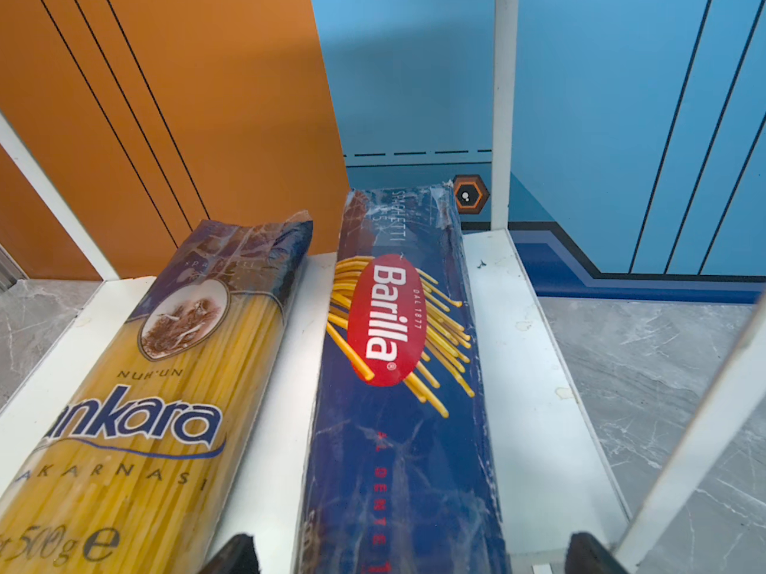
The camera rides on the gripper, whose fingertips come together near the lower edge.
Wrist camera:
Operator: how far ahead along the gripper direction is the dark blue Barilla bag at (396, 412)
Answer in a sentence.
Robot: Along the gripper's pointing direction, the dark blue Barilla bag at (396, 412) lies ahead of the fingertips by 4.0 cm.
